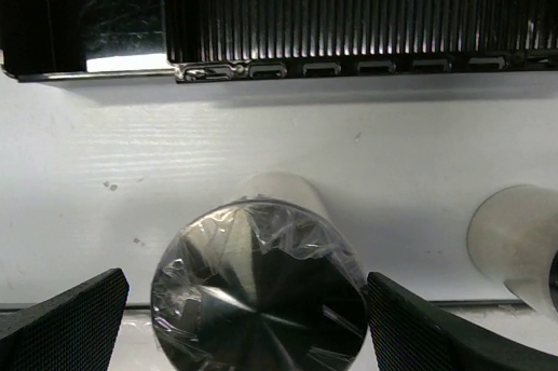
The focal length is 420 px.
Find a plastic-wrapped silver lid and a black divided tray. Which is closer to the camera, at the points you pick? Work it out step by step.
Plastic-wrapped silver lid: at (259, 312), depth ≈ 12.0 cm
Black divided tray: at (237, 22), depth ≈ 24.9 cm
Depths: 12.0 < 24.9
Answer: plastic-wrapped silver lid
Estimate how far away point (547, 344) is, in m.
0.280
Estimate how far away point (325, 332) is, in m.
0.121
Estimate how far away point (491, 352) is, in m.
0.077
